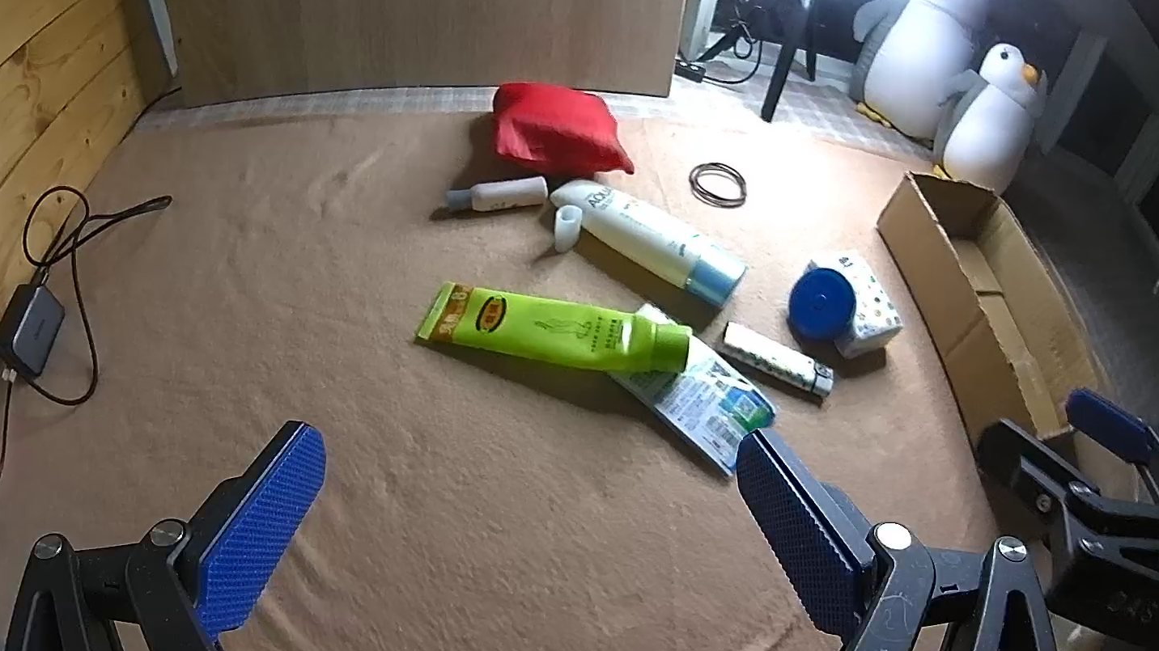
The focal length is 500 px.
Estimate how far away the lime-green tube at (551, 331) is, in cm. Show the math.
Real span ≈ 15.4 cm
Endpoints: (430, 310), (687, 355)
Span in the image = √((687 − 430)² + (355 − 310)²) = 261 px
Distance from the camera = focal length × real span ÷ span in the image = 500 × 15.4 ÷ 261 = 29.5 cm
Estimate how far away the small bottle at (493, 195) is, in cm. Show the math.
Real span ≈ 7.3 cm
Endpoints: (446, 202), (547, 189)
Span in the image = √((547 − 446)² + (202 − 189)²) = 102 px
Distance from the camera = focal length × real span ÷ span in the image = 500 × 7.3 ÷ 102 = 35.8 cm
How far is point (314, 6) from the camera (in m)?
0.409
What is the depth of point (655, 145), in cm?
42.7
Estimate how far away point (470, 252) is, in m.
0.336
